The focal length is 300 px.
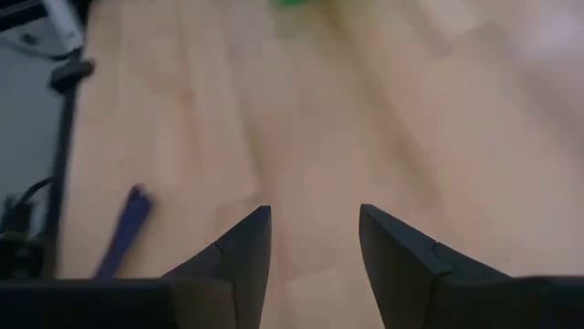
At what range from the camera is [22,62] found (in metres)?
0.429

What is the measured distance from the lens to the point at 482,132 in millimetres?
256

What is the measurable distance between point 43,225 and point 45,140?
115 mm

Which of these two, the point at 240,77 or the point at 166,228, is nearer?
the point at 166,228

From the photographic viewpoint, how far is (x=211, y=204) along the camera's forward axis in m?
0.270

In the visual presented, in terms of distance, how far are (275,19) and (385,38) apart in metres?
0.139

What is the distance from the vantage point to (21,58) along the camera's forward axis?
0.434m

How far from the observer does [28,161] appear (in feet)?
1.101

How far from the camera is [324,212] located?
0.248 m

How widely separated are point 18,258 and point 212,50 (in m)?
0.281

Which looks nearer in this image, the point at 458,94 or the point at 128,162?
the point at 458,94

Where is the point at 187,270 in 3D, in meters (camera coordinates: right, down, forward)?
(-0.021, 0.022, 0.061)

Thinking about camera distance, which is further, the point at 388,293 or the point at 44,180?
the point at 44,180

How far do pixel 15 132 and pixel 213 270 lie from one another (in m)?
0.446

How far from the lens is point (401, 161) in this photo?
257 millimetres

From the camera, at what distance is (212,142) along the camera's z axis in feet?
0.989

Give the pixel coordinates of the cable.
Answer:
(123, 232)

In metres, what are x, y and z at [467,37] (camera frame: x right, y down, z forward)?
(0.186, -0.134, 0.307)
